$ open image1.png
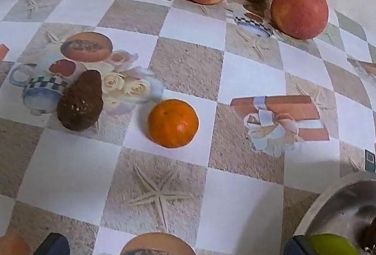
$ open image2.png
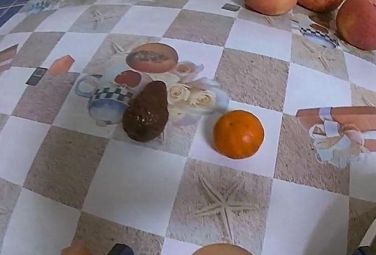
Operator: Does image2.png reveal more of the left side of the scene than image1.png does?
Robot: Yes.
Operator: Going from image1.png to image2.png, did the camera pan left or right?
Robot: Left.
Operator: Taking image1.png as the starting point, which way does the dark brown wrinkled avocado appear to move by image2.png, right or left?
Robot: Right.
